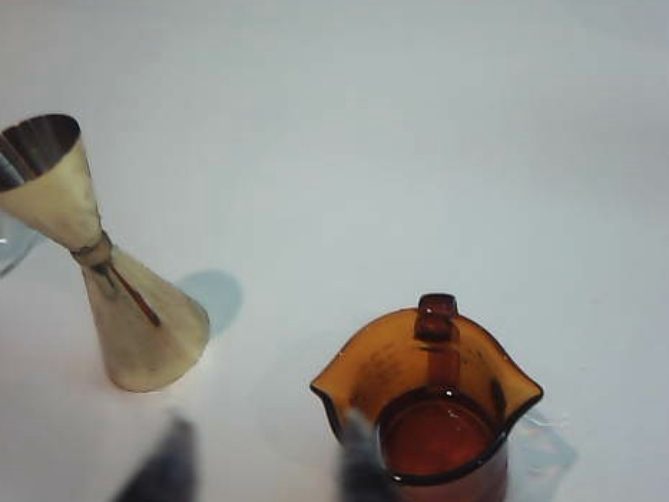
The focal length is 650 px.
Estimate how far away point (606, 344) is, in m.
0.266
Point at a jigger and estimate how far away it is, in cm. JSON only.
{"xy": [30, 169], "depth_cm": 24.4}
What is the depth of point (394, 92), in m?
0.423
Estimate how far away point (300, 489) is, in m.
0.250
